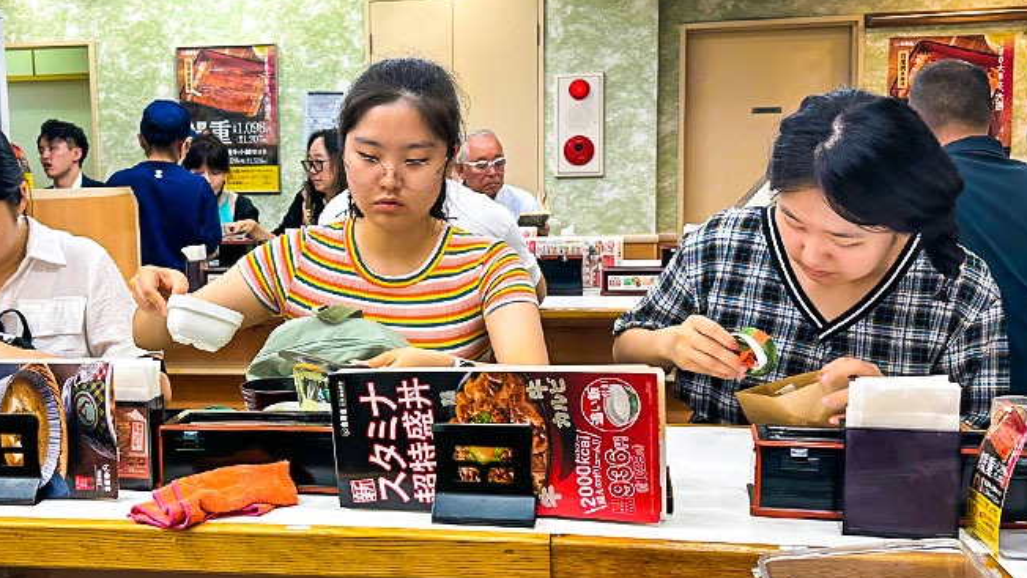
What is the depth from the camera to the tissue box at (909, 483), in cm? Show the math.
Edge pixels: (842, 484), (962, 485)
Real size across the line of sight ≈ 14.3 cm
Size in the image = √((962 - 842)² + (485 - 484)²) = 120 px
Focal length ≈ 1030 px
Depth = focal length · real size / size in the image = 1030 · 14.3 / 120 = 122.7 cm
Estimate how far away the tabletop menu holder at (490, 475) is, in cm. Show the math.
Edge pixels: (435, 475), (534, 475)
Real size across the line of sight ≈ 12.4 cm
Size in the image = 534 - 435 = 99 px
Depth = focal length · real size / size in the image = 1030 · 12.4 / 99 = 129.0 cm
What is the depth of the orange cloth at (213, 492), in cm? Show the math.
Edge pixels: (128, 513), (294, 482)
Real size across the line of sight ≈ 22.2 cm
Size in the image = √((294 - 128)² + (513 - 482)²) = 169 px
Depth = focal length · real size / size in the image = 1030 · 22.2 / 169 = 135.3 cm
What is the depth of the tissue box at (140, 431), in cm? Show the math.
Edge pixels: (140, 357), (141, 490)
Real size across the line of sight ≈ 18.2 cm
Size in the image = √((141 - 140)² + (490 - 357)²) = 133 px
Depth = focal length · real size / size in the image = 1030 · 18.2 / 133 = 140.9 cm
